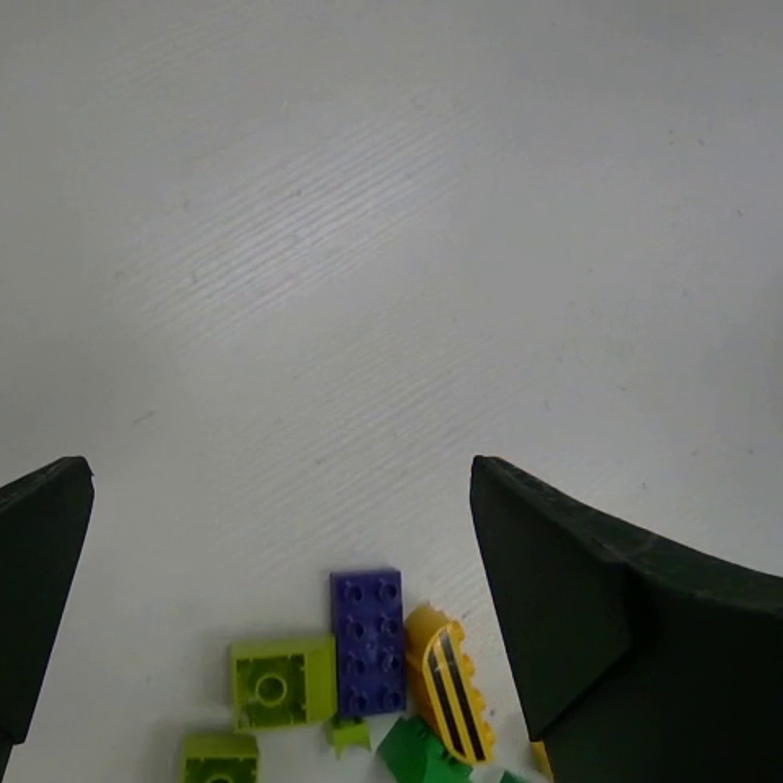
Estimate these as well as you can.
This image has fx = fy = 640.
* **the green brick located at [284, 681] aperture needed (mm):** 44
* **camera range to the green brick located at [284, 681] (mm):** 268
